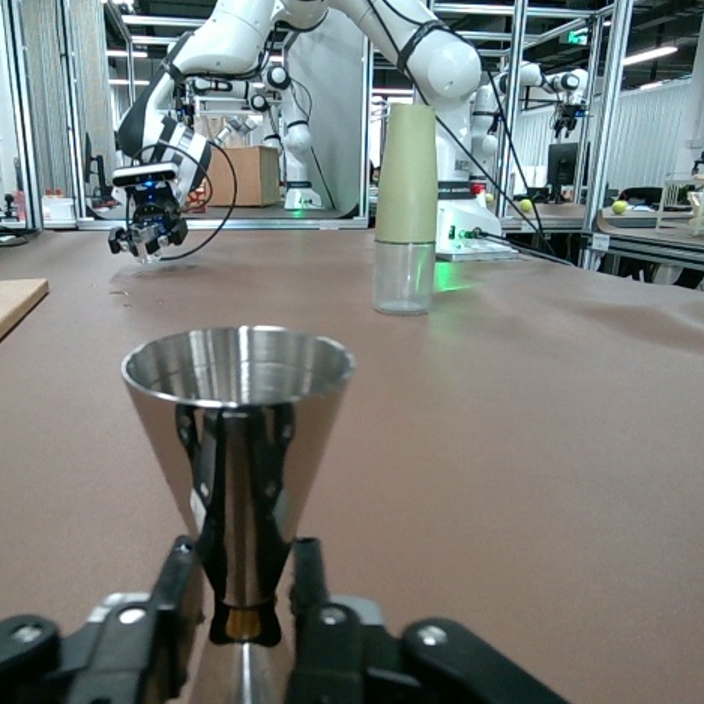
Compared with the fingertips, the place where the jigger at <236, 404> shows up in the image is higher.
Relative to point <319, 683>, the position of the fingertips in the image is higher.
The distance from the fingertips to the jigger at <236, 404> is 8 cm.
